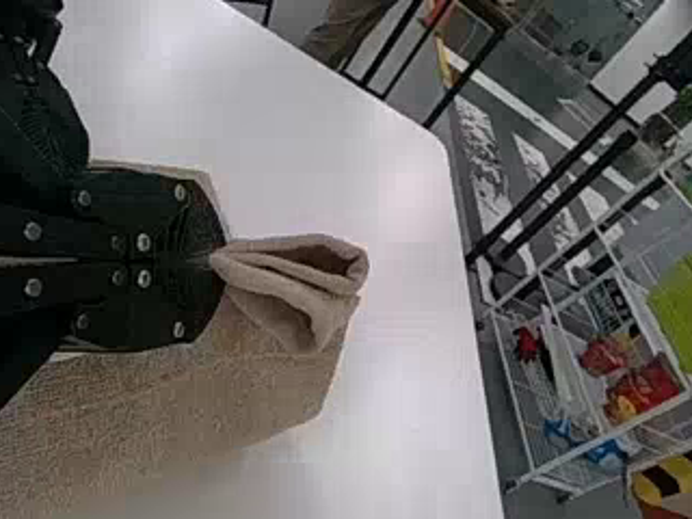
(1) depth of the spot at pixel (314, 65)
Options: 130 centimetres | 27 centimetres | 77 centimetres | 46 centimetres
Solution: 77 centimetres
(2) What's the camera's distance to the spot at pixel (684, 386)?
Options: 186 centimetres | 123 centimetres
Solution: 123 centimetres
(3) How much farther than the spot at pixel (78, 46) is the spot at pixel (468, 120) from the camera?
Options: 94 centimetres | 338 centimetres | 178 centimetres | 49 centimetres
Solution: 338 centimetres
